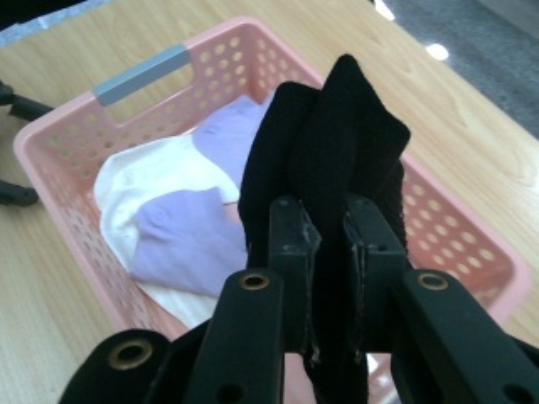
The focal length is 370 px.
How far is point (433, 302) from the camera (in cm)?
6.3
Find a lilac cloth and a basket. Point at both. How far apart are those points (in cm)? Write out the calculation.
Lilac cloth: pixel (189, 253), depth ≈ 28.7 cm
Basket: pixel (236, 56), depth ≈ 32.9 cm
Offset in the image plane ≈ 17.4 cm
Depth offset = 32.9 - 28.7 = 4.2 cm
Straight-line distance = √(offset in the image plane² + depth offset²) = √(17.4² + 4.2²) = 17.9 cm
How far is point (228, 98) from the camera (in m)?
0.358
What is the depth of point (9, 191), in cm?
29.4
